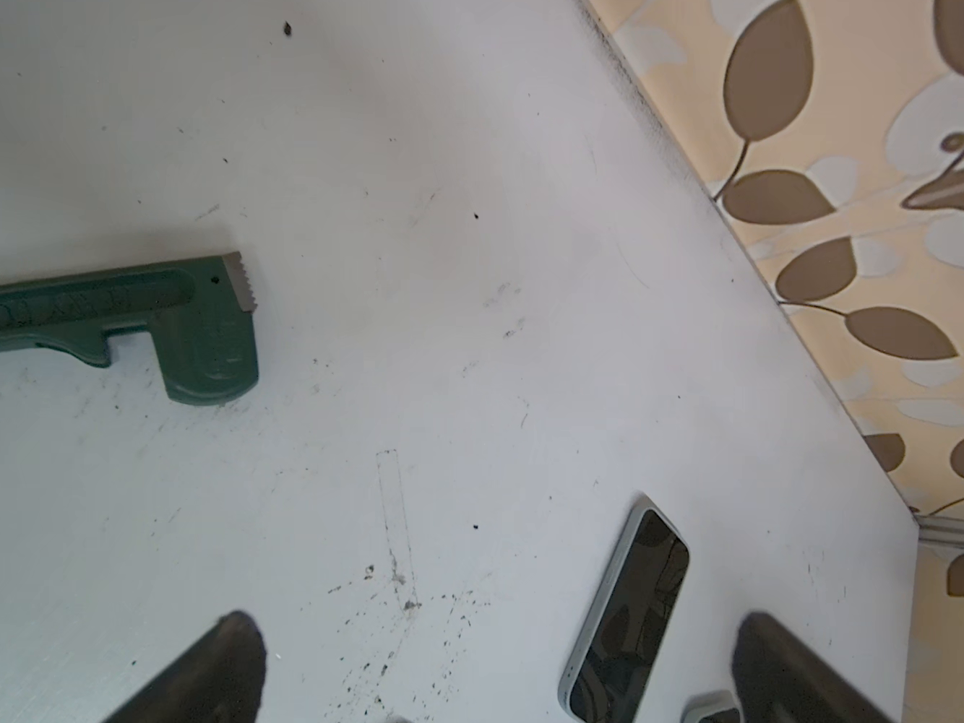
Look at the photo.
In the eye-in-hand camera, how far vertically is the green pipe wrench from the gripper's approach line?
0.018 metres up
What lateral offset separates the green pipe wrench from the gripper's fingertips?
0.134 metres left
